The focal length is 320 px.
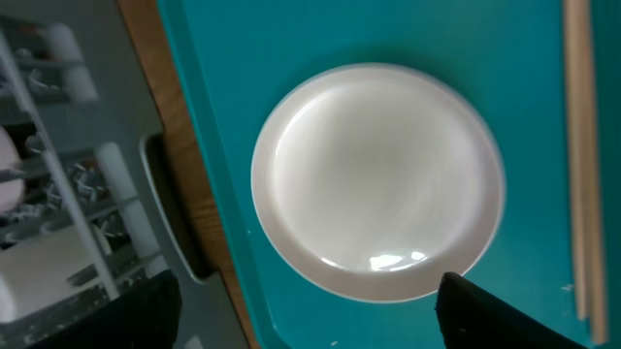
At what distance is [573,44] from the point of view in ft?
0.629

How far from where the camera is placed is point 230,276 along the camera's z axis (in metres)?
0.332

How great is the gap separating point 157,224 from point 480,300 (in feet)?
0.904

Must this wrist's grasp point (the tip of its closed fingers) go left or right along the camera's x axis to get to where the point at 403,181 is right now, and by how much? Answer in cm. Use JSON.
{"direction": "right", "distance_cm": 7.4}

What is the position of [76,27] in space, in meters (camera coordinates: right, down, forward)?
(-0.192, -0.121, 0.258)

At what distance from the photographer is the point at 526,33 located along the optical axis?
19.9 centimetres

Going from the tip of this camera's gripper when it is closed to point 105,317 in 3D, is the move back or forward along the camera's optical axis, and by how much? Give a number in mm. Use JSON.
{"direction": "back", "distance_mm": 30}

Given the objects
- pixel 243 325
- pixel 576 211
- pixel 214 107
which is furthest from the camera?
pixel 243 325

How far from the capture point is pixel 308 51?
0.245 metres

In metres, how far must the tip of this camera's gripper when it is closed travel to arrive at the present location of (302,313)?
0.241

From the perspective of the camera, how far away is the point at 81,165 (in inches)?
9.47

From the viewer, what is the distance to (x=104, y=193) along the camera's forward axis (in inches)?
10.09

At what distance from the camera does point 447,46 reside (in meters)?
0.215

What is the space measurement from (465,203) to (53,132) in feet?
1.004

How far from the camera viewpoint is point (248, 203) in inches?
11.77

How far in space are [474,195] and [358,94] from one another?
4.48 inches

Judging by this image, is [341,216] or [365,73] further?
[341,216]

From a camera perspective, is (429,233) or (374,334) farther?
(374,334)

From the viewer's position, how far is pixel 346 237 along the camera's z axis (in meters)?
0.271

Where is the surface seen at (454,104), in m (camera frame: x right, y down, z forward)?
(0.102, -0.048, 0.219)

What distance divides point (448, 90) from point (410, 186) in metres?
0.074

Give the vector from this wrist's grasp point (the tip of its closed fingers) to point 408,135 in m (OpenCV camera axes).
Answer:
(0.075, -0.063, 0.139)

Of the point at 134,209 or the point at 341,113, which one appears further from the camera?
the point at 134,209

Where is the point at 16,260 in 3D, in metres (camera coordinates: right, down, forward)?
(-0.249, 0.075, 0.267)

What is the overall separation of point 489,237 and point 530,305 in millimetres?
72

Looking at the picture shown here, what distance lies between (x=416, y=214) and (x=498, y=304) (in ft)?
0.595

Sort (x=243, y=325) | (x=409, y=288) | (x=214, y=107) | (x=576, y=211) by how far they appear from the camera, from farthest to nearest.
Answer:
(x=243, y=325) > (x=214, y=107) > (x=409, y=288) > (x=576, y=211)
